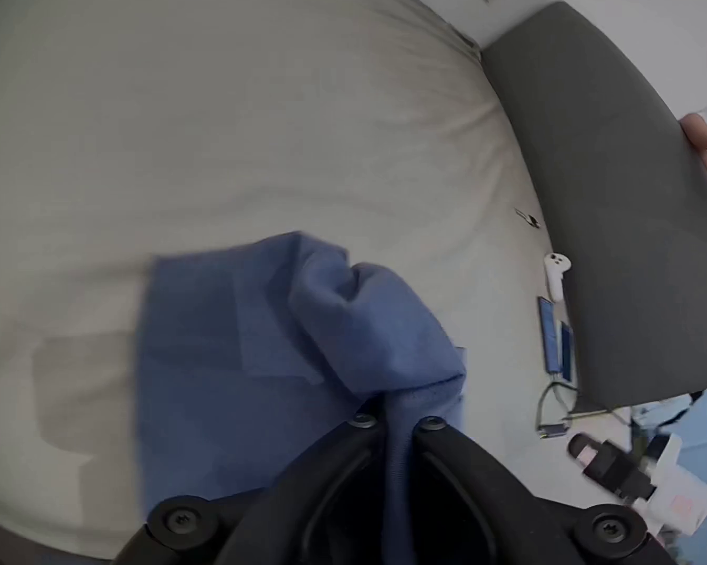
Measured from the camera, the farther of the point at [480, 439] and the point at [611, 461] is the point at [480, 439].
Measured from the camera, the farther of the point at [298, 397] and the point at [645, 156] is the point at [645, 156].
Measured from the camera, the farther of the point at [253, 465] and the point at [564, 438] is the point at [564, 438].
